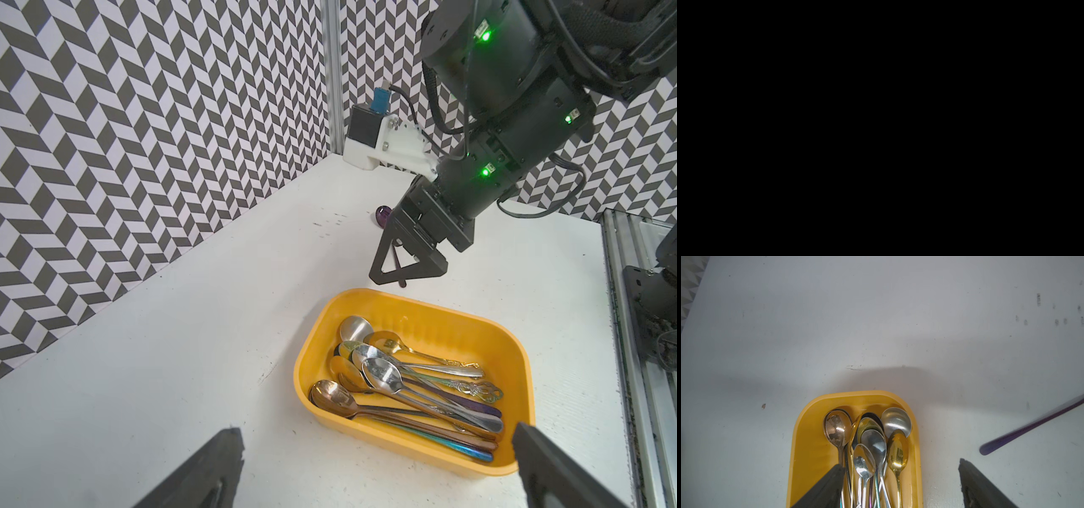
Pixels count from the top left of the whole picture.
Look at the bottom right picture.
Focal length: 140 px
The forward offset of the silver spoon at (863,460) from the gripper's fingertips along the gripper's pointing direction is 64 mm.
The along-axis distance from the fingertips to the purple spoon at (1030,428) works out to 90 mm.
Measured left/right from the fingertips, the purple spoon at (1030,428) sits 189 mm right.
Relative to the jaws, the side-to-side position of the silver spoon at (863,460) is 39 mm left.
